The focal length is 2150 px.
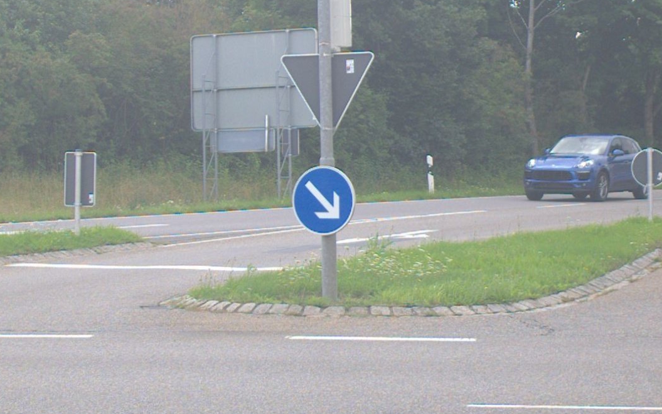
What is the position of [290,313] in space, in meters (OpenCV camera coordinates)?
(-0.35, 0.92, 18.69)

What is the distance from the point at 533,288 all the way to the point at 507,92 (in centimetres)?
4582

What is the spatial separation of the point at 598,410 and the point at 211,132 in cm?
4364

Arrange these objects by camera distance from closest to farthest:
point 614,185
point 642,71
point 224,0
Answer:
point 614,185, point 224,0, point 642,71

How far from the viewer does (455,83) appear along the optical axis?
62.4m

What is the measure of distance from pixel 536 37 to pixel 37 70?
28930mm

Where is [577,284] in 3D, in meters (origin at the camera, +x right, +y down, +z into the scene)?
(2.38, 0.74, 20.82)

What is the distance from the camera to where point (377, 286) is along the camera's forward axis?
1936 cm

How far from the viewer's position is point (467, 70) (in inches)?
2468

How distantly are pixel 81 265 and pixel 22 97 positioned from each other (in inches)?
879

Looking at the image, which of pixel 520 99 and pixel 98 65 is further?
pixel 520 99

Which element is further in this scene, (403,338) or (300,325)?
(300,325)

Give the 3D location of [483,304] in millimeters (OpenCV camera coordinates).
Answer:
(1314, 833, 18560)

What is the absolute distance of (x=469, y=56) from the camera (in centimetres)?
6328

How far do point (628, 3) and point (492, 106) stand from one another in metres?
9.82

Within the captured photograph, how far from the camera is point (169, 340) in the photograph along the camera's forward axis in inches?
642

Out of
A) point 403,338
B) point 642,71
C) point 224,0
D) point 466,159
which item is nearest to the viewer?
point 403,338

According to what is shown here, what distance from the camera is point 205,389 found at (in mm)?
12946

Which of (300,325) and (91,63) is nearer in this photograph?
(300,325)

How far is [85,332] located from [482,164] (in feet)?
150

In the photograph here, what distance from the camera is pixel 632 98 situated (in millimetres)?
78310

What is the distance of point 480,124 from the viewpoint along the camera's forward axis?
63.6 meters

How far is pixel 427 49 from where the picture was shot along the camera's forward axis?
204ft
